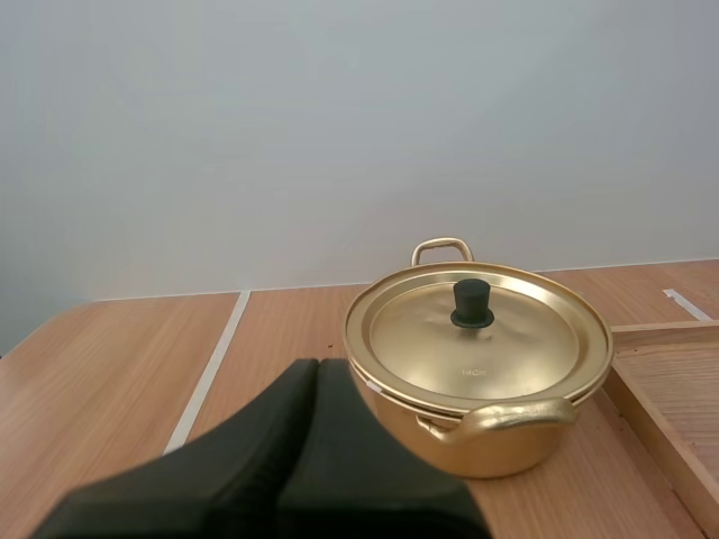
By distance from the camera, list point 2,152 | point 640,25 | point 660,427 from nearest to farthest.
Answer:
point 660,427 → point 640,25 → point 2,152

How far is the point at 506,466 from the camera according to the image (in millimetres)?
252

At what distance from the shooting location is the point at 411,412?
235mm

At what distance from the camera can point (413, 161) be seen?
1.459 feet

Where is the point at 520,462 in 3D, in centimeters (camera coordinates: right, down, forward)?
(8.9, 11.3, 25.2)

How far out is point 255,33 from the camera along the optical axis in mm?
390

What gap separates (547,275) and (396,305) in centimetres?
24.8

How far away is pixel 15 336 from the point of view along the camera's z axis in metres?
0.53

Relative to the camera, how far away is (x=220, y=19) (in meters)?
0.38

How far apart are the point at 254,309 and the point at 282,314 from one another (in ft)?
0.12

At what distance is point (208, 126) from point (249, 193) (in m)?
0.08

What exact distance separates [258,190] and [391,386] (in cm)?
29.0

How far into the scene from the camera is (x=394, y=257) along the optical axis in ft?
1.62

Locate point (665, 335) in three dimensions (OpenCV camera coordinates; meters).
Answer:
(0.241, 0.054, 0.349)

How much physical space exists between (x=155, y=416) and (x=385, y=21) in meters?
0.38

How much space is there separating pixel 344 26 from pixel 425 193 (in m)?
0.18

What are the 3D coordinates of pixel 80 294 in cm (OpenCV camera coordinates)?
(-33.9, 3.1, 51.1)

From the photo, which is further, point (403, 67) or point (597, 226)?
point (597, 226)

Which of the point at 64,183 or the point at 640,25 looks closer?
the point at 640,25

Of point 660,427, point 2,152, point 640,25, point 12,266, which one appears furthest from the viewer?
point 12,266

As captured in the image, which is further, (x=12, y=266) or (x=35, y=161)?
(x=12, y=266)

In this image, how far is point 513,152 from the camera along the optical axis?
0.44 meters

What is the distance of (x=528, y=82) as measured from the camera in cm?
41.1
